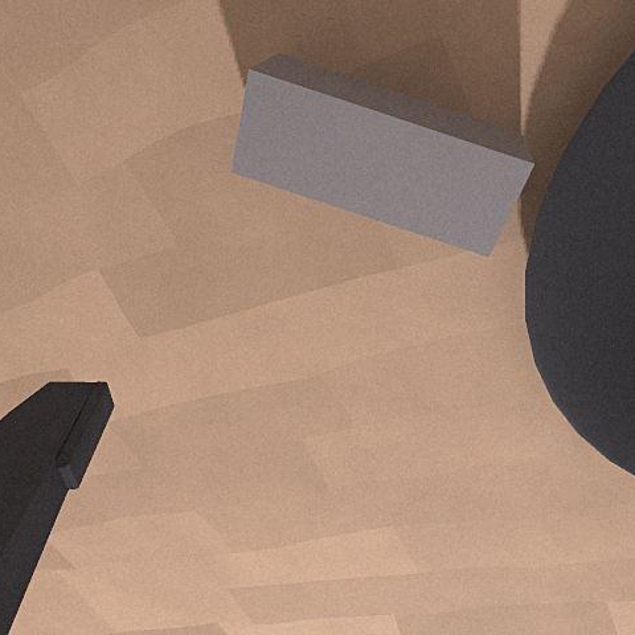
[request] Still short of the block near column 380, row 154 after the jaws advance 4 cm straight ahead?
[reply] yes
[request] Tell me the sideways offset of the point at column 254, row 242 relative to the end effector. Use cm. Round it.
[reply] Roughly 5 cm left for the point at column 254, row 242.
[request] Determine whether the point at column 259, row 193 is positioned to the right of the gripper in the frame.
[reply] no
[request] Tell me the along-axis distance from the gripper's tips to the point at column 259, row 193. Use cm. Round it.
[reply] 14 cm from the fingertips.
